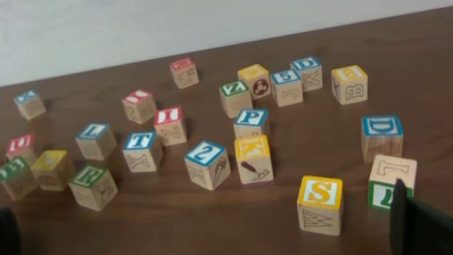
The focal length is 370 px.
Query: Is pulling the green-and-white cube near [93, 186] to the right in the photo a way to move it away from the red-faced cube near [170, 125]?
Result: no
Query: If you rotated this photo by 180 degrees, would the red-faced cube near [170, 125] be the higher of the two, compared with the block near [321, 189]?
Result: no
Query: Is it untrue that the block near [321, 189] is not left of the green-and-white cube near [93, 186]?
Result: no
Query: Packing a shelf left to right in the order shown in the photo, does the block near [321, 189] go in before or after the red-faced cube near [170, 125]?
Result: after
